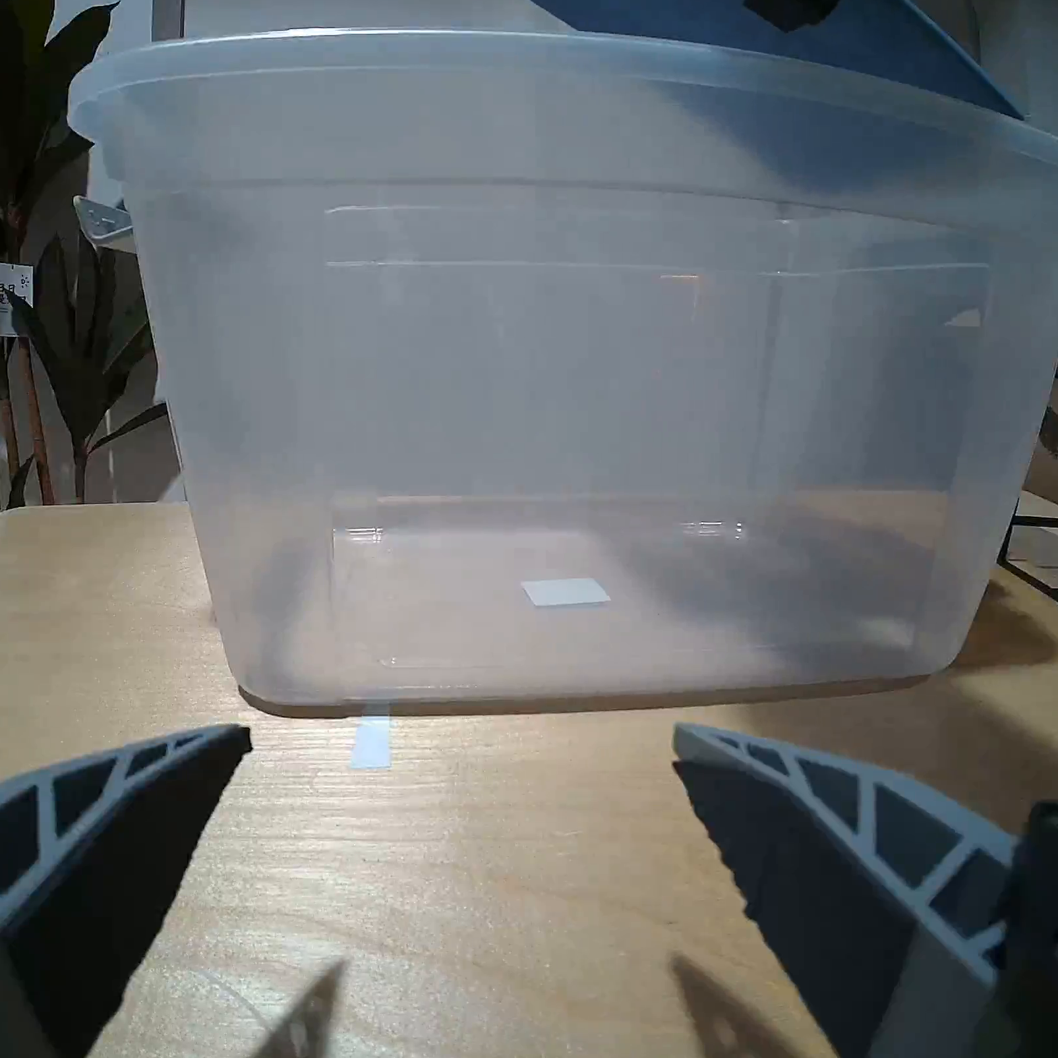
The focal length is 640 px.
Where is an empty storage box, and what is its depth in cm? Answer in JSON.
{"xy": [549, 358], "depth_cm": 20.8}
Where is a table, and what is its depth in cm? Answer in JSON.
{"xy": [463, 908], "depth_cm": 17.2}
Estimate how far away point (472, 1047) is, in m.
0.134
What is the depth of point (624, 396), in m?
0.215
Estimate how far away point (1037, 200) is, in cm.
18.9
